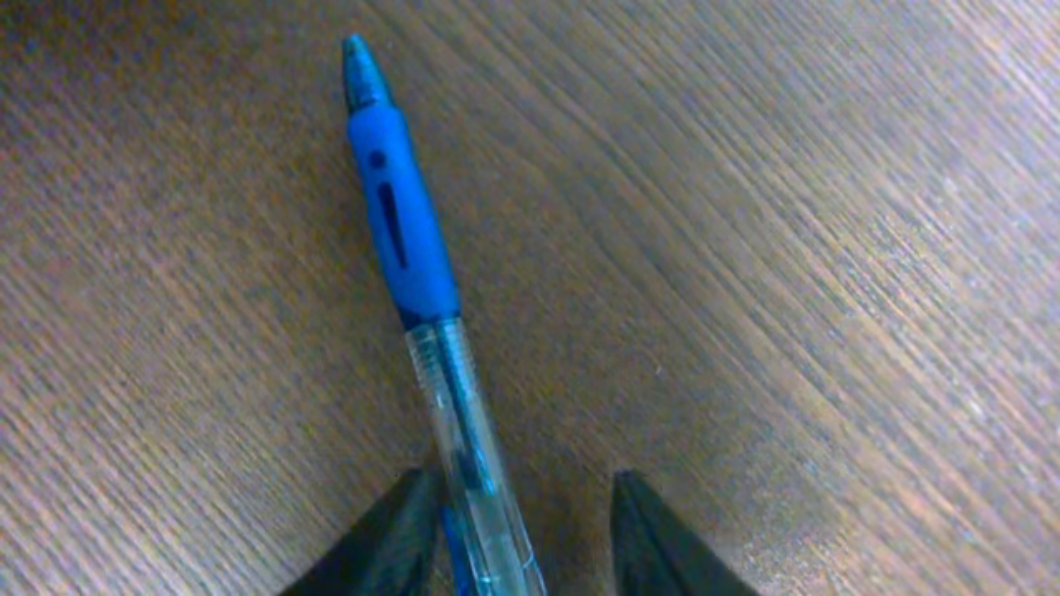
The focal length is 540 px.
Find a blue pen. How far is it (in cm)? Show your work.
Location: (406, 232)
Endpoints: (405, 327), (459, 311)
Span in pixels = sqrt((459 - 405)^2 + (327 - 311)^2) = 56 px
Real span ≈ 1.0 cm
Depth = focal length * real span / span in pixels = 540 * 1.0 / 56 = 9.6 cm
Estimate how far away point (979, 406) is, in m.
0.116
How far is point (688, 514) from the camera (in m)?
0.105
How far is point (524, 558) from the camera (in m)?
0.094
